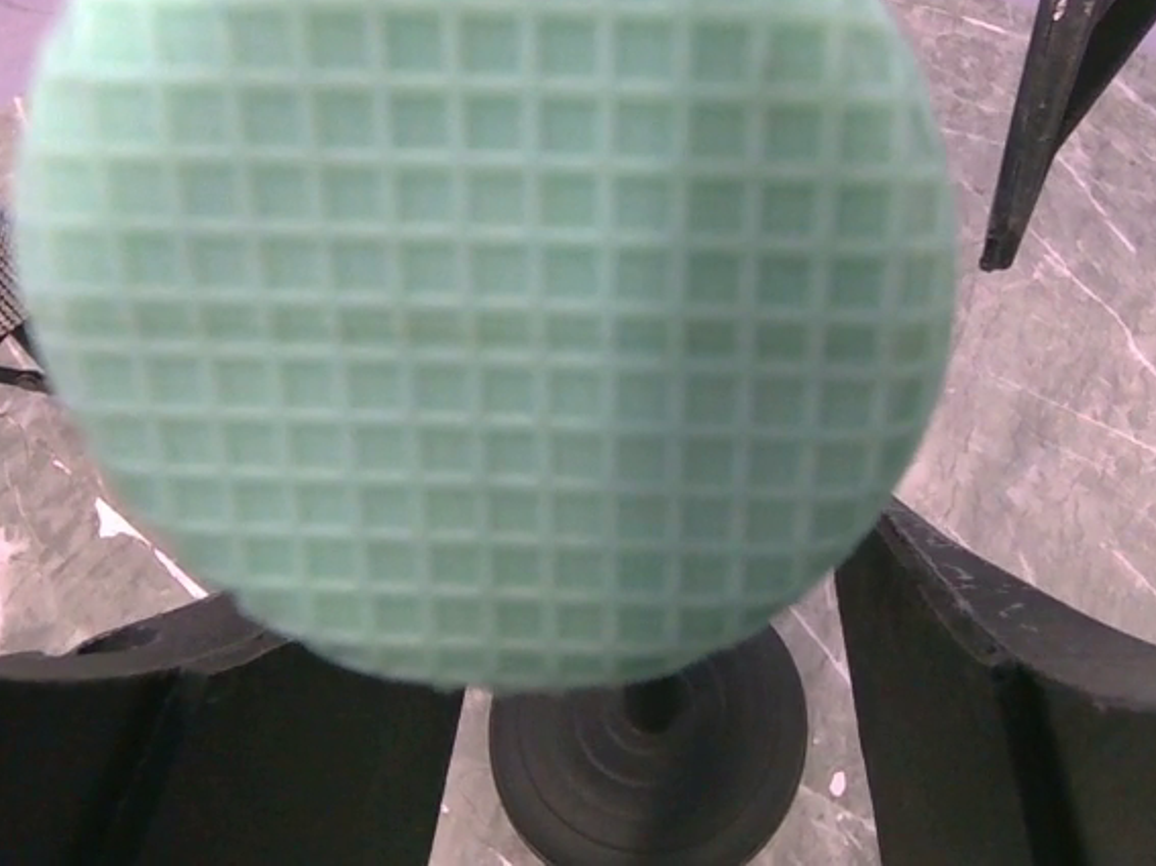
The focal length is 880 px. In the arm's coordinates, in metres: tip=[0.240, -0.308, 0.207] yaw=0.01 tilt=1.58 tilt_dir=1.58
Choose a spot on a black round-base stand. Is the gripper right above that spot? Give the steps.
Black round-base stand: at (649, 769)
Going straight down, the gripper lands at: (657, 783)
Error right in the picture: about -0.002 m
Error up in the picture: about 0.004 m
Picture right, in the arm's axes = (cos(yaw), sin(yaw)) = (cos(0.01), sin(0.01)) = (1.000, 0.010)
Picture up, in the arm's axes = (-sin(yaw), cos(yaw)) = (-0.010, 1.000)
Move = error right * picture right + error up * picture up = -0.002 * (1.000, 0.010) + 0.004 * (-0.010, 1.000) = (-0.002, 0.004) m
Target = tip + move = (0.240, -0.308) + (-0.002, 0.004) = (0.238, -0.304) m
Length of the move = sqrt((-0.002)^2 + 0.004^2) = 0.004 m
Lined up (within 0.02 m)? 0.004 < 0.02, so yes
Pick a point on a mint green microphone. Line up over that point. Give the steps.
Mint green microphone: at (488, 255)
Going straight down, the gripper lands at: (657, 783)
Error right in the picture: about -0.012 m
Error up in the picture: about -0.035 m (measured in the arm's xy plane; from this camera angle, the point appears above the landing spot)
Picture right, in the arm's axes = (cos(yaw), sin(yaw)) = (cos(0.01), sin(0.01)) = (1.000, 0.010)
Picture up, in the arm's axes = (-sin(yaw), cos(yaw)) = (-0.010, 1.000)
Move = error right * picture right + error up * picture up = -0.012 * (1.000, 0.010) + (-0.035) * (-0.010, 1.000) = (-0.012, -0.035) m
Target = tip + move = (0.240, -0.308) + (-0.012, -0.035) = (0.228, -0.343) m
Length of the move = sqrt((-0.012)^2 + (-0.035)^2) = 0.037 m
Lined up before moving (within 0.02 m)? 0.037 >= 0.02, so no
